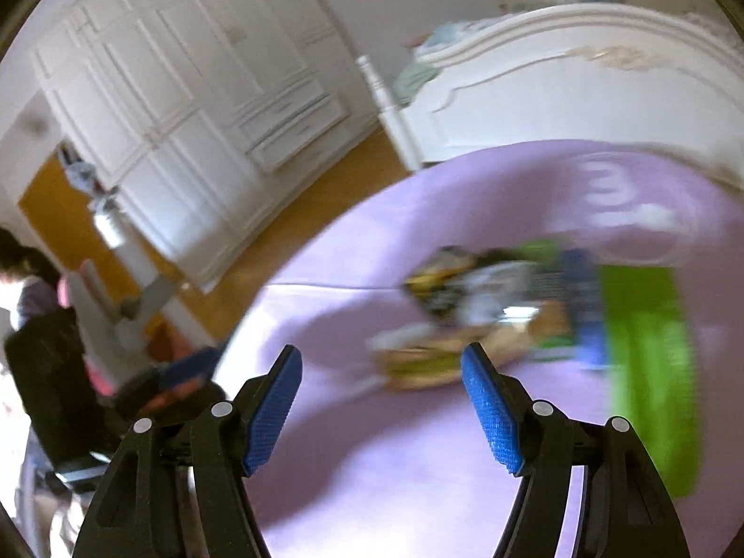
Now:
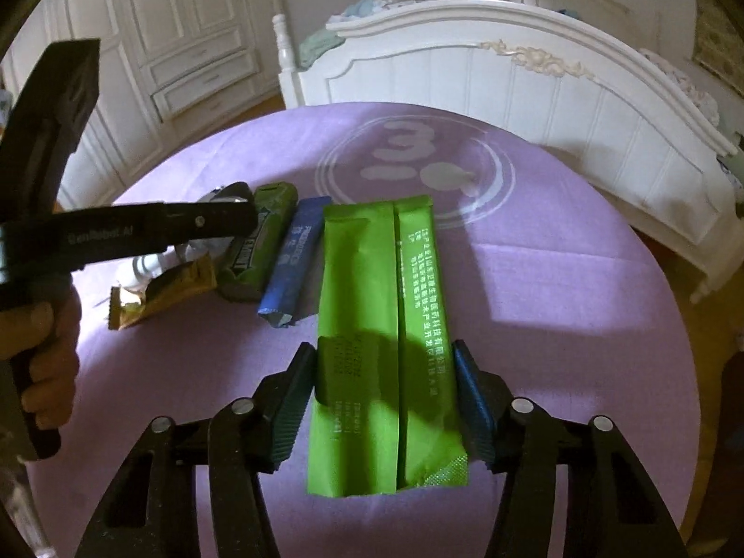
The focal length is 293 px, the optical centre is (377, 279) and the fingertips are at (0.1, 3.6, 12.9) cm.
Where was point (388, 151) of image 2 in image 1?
[599, 196]
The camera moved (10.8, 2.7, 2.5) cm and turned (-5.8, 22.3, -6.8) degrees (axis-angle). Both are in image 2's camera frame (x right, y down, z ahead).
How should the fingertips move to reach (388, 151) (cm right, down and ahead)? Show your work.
Match in image 1: (599, 196)
Lens distortion: too large to triangulate
Depth by eye ~ 22.1 cm
Right of the camera ~ 0.9 cm
Down from the camera ~ -10.3 cm
From the fingertips = (right, down, depth) - fingertips = (0.9, -10.3, 22.1) - (0.1, 3.6, 12.9) = (0.8, -13.9, 9.2) cm
Between the fingers? no
